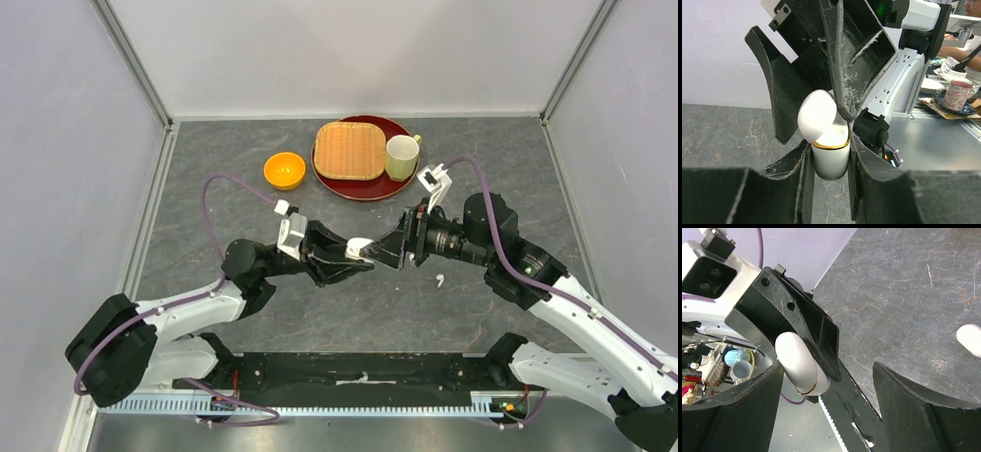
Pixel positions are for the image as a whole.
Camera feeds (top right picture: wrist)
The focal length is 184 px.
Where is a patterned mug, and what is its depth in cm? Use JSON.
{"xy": [955, 95], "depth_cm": 79.5}
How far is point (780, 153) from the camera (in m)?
0.525
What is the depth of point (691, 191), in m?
0.032
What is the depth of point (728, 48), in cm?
65.1
